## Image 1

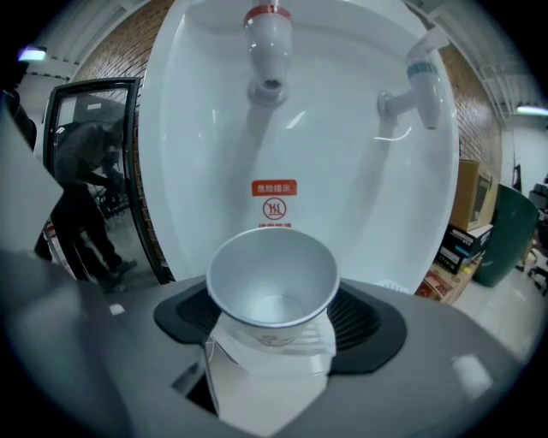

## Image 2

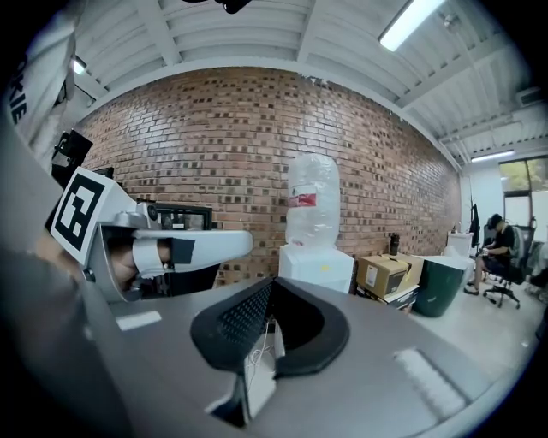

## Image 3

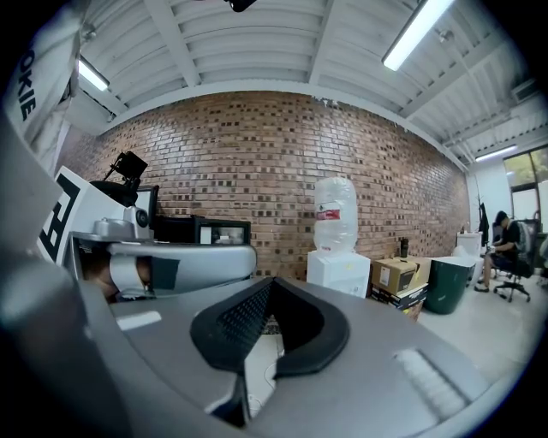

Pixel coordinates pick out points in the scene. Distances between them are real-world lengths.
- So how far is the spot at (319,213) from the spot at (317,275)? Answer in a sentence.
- That's roughly 357 mm.
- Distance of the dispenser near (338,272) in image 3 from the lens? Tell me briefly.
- Estimated at 594 mm.
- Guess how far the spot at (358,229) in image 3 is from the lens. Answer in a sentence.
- The depth is 1052 mm.
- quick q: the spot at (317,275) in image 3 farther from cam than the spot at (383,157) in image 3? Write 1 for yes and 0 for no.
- 0
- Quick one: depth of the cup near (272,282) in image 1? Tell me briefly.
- Depth: 98 mm.
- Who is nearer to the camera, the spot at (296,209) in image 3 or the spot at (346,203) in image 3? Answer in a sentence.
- It looks like the spot at (346,203) in image 3 is nearer.
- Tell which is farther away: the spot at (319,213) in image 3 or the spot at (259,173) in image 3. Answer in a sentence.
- The spot at (259,173) in image 3 is the more distant one.
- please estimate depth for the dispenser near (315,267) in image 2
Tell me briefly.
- 484 mm or so.
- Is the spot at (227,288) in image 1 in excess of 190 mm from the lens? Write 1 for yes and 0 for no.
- 0
